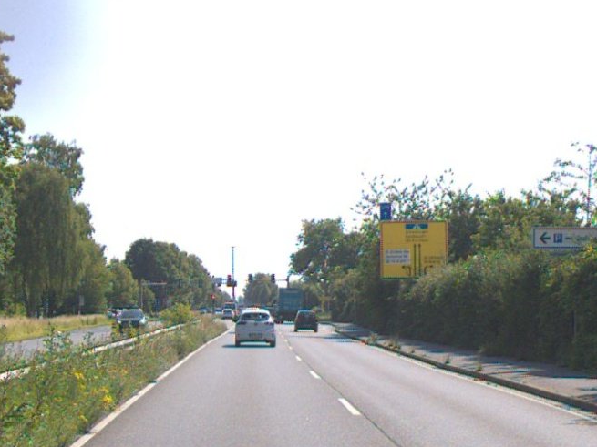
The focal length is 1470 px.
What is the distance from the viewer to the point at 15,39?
204 ft

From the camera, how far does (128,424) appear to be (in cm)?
2013

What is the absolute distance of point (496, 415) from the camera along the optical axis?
23232 millimetres

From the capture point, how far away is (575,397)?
87.7 ft

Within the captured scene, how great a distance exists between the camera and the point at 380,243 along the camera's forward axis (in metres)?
79.1

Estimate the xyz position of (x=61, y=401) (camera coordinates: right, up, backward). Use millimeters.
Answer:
(-2690, -1926, -16568)

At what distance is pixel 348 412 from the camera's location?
23.0 m

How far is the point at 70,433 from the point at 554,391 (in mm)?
13870

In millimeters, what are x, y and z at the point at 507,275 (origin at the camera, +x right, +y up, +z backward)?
(6665, -1579, -47103)

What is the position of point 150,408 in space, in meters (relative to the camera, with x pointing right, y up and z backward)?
(-2.34, -2.80, -23.19)

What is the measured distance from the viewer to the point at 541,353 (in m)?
41.7

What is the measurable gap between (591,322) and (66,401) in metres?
20.2

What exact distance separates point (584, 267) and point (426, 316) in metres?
32.9

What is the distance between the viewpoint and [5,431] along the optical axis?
12.7 metres

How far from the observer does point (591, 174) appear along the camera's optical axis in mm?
43245
